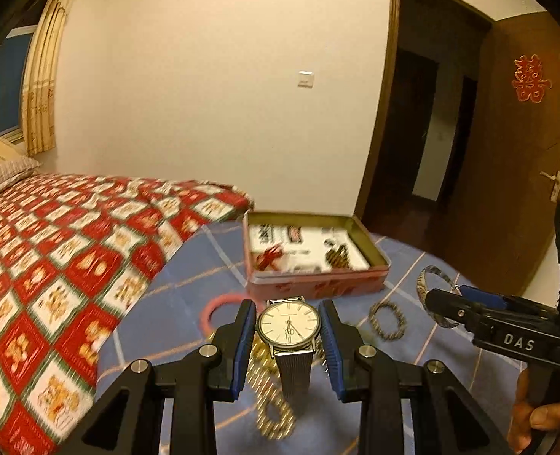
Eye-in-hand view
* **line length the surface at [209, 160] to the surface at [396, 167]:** 2357 mm
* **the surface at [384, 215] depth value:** 2248 mm
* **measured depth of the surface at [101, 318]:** 212 mm
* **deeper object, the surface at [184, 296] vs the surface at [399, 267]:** the surface at [399, 267]
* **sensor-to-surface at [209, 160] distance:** 1487 mm
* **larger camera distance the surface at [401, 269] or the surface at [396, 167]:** the surface at [396, 167]
